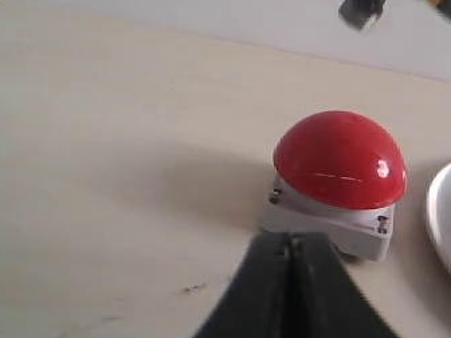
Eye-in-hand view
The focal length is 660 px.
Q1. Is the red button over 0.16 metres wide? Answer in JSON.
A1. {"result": false}

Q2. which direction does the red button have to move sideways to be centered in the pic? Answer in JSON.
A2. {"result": "left"}

